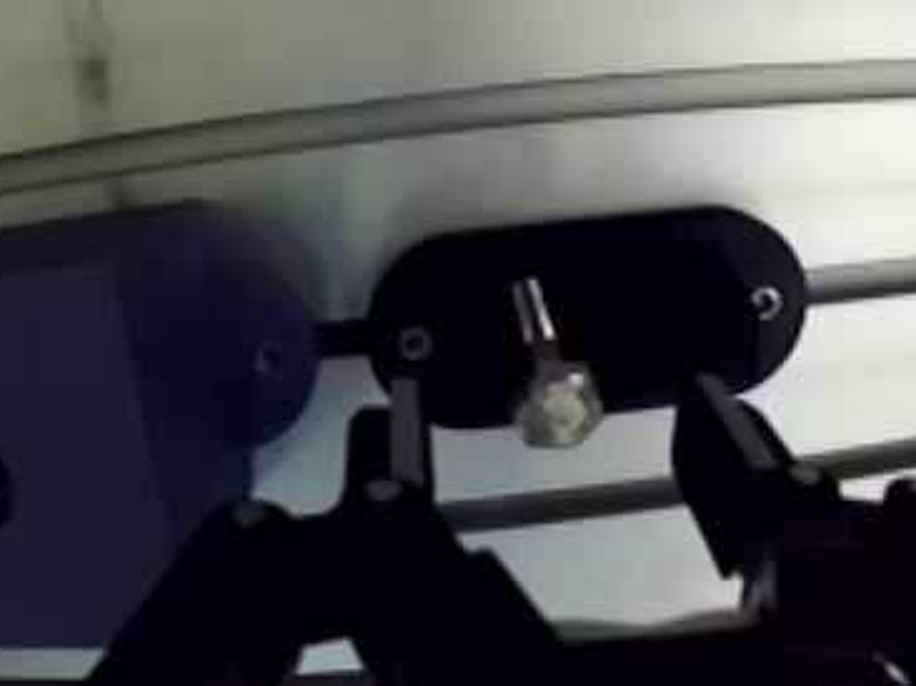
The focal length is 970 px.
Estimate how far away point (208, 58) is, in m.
0.211
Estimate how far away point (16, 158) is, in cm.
22.4
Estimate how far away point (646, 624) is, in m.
0.246
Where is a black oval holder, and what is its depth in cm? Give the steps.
Position in the image: (676, 289)
Edge pixels: (369, 340), (808, 295)
Size in the image = sqrt((808 - 369)**2 + (340 - 295)**2) = 441 px
Actual size ~ 10.3 cm
Distance = focal length * actual size / size in the image = 970 * 10.3 / 441 = 22.7 cm
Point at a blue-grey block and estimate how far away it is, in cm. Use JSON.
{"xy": [11, 381], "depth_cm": 15.8}
